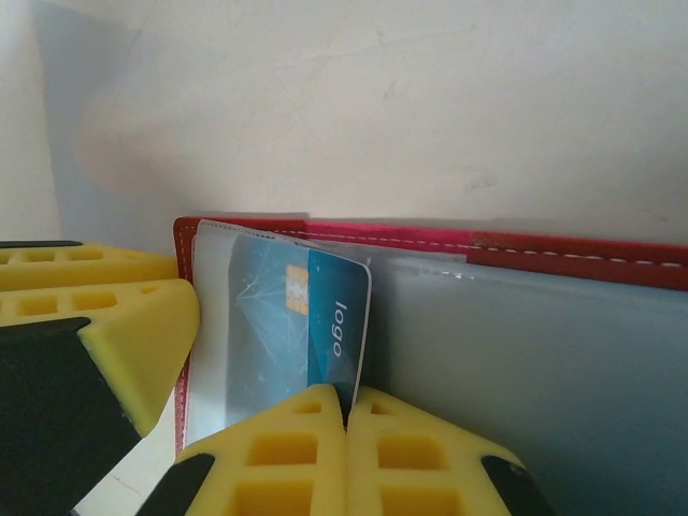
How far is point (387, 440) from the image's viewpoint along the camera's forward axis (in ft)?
0.231

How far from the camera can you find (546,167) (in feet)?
0.224

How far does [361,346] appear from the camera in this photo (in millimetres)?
84

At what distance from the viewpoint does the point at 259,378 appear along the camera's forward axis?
0.116 meters

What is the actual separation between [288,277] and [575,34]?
0.073 metres

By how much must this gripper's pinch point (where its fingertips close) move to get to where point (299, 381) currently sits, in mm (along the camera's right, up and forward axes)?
(-12, 4, 9)

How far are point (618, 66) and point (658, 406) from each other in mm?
50

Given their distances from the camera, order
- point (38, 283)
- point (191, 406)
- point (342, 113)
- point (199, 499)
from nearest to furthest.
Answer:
point (199, 499) < point (342, 113) < point (38, 283) < point (191, 406)

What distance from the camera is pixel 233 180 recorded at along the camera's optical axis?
0.122 metres

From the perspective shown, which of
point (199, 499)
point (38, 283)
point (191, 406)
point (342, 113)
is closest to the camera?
point (199, 499)

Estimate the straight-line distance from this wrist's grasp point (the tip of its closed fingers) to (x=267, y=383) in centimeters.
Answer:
2.9

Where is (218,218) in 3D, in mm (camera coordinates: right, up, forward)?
(-37, 12, 128)

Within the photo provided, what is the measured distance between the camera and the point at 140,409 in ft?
0.351

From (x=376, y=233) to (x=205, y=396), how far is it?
0.282ft

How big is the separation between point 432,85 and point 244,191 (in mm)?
62

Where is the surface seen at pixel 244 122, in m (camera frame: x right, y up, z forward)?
(-0.027, 0.037, 0.116)

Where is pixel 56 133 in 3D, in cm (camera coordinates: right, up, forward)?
(-14.4, 6.3, 21.2)

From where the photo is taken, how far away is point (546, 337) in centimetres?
7.0

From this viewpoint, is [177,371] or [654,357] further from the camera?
[177,371]

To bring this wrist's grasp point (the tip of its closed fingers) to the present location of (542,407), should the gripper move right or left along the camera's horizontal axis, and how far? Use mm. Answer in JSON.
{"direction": "right", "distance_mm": 33}

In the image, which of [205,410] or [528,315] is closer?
[528,315]

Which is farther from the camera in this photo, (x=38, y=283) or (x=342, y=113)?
(x=38, y=283)

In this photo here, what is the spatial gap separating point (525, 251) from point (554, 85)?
27 millimetres

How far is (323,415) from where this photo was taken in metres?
0.076

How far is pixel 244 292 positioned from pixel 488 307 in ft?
0.216

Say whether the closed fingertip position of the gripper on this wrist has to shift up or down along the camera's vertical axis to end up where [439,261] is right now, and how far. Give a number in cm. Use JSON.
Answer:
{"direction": "up", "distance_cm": 3.3}

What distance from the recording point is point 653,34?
58 millimetres
